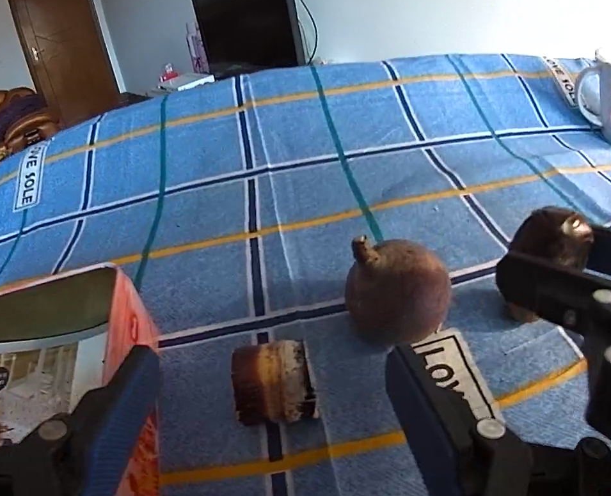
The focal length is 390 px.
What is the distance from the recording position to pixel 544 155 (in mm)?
305

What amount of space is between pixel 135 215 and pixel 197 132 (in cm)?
9.9

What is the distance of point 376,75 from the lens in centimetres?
36.2

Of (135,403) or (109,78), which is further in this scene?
(109,78)

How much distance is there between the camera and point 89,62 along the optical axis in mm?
3401

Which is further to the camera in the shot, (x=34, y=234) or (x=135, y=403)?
(x=34, y=234)

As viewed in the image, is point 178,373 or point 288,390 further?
point 178,373

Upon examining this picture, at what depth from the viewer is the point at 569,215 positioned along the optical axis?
0.12 meters

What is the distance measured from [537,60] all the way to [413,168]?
0.27m

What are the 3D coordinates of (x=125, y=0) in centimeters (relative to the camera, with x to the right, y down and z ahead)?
(-155.0, -222.7, 270.8)

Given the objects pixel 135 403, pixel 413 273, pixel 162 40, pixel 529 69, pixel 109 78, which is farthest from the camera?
pixel 109 78

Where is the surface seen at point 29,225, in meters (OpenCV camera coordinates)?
(-0.264, -0.022, 0.307)

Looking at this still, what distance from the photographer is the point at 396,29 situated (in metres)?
1.24

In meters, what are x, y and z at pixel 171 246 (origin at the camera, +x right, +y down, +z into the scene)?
(-0.093, -0.001, 0.262)

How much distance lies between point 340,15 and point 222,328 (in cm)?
154.5

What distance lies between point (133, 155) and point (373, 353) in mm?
282

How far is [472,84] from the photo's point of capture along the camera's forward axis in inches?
14.21

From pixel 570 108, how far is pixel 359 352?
0.39 metres

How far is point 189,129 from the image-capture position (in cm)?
34.2

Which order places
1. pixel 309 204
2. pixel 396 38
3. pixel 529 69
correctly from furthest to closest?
pixel 396 38 → pixel 529 69 → pixel 309 204

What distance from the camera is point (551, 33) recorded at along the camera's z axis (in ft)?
2.79

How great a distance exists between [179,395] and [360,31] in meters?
1.53

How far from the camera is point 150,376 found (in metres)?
0.10
